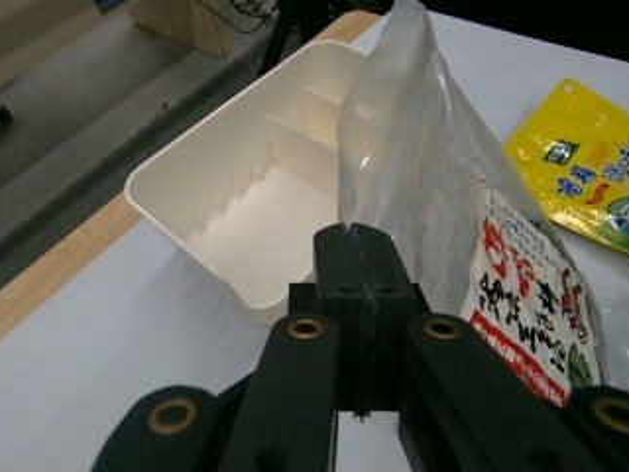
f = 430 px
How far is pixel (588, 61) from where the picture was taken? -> 471 mm
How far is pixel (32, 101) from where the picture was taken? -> 1594 mm
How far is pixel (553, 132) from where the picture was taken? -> 403 mm
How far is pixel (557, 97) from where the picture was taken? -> 422 mm
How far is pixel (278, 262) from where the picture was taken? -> 362 mm
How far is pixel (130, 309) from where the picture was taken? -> 353 mm
